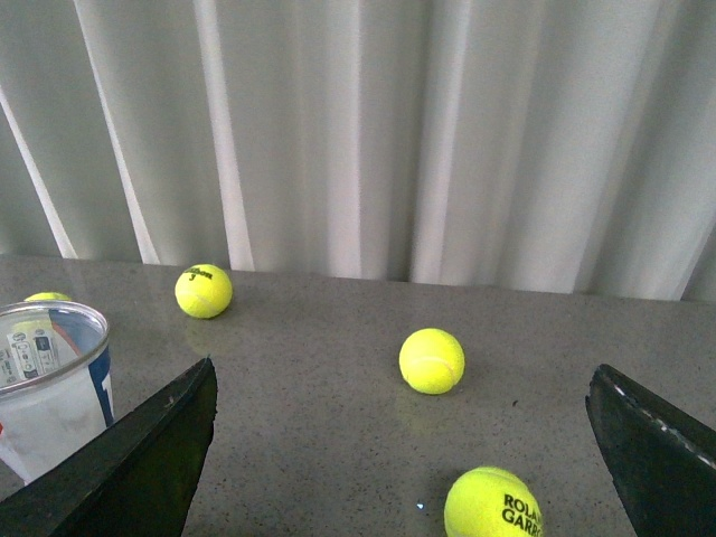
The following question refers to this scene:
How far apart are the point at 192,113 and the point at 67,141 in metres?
0.190

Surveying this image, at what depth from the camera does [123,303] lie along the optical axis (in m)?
0.608

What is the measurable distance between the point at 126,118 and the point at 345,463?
1.639ft

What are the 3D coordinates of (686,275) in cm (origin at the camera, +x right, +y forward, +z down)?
(47.2, 63.5, 0.3)

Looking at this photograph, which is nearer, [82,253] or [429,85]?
[429,85]

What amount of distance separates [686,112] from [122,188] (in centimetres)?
75.8

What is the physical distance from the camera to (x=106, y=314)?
0.585m

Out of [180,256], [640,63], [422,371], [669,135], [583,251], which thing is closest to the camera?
[422,371]

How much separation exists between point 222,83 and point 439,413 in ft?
1.496

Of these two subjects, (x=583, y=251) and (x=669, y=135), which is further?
(x=583, y=251)

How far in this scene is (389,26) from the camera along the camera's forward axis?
0.506 meters

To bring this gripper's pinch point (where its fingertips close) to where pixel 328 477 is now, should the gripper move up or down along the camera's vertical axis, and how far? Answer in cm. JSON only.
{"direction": "down", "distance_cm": 15.3}

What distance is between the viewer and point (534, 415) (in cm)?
44.8

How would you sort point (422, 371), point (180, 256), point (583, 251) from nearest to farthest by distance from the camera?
point (422, 371)
point (583, 251)
point (180, 256)

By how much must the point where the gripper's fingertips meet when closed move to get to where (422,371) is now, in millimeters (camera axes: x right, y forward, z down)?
(56, 344, 75)

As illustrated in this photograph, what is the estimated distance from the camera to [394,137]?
0.578 meters

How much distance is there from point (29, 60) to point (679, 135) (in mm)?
822

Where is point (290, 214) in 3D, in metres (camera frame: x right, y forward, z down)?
(-0.101, 0.661, -0.088)

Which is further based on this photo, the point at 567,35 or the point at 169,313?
the point at 169,313

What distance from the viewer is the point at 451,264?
2.148 feet

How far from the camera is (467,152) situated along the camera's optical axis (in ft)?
1.860

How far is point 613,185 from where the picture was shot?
0.597 metres

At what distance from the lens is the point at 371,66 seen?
52.1cm

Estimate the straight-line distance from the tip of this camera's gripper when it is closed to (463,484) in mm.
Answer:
262

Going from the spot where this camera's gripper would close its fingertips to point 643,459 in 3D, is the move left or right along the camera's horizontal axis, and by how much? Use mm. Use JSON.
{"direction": "right", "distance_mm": 45}

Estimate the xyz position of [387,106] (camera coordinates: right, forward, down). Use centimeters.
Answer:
(3.6, 55.2, -20.8)

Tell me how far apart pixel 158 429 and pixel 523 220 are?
2.045ft
